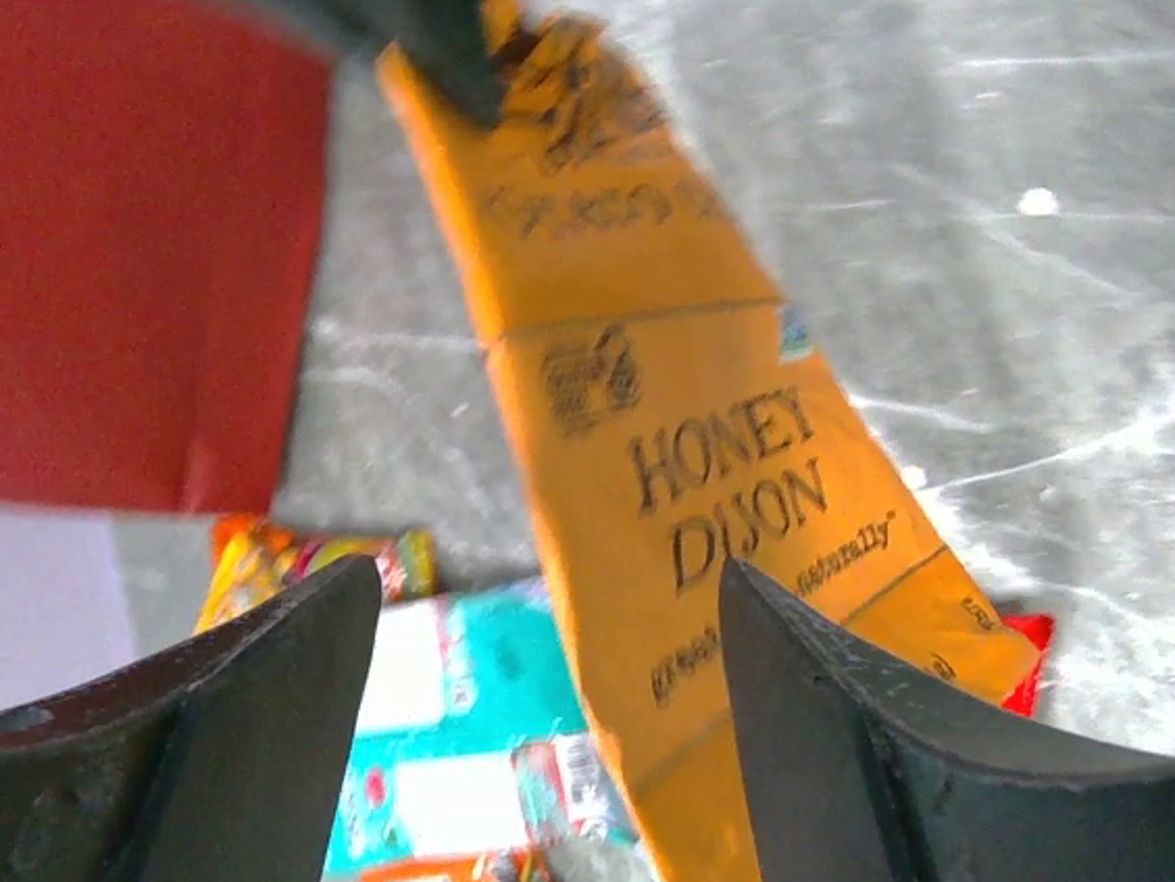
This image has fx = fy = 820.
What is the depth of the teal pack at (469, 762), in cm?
38.9
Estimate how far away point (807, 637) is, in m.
0.103
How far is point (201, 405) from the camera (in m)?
0.429
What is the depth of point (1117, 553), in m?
0.284
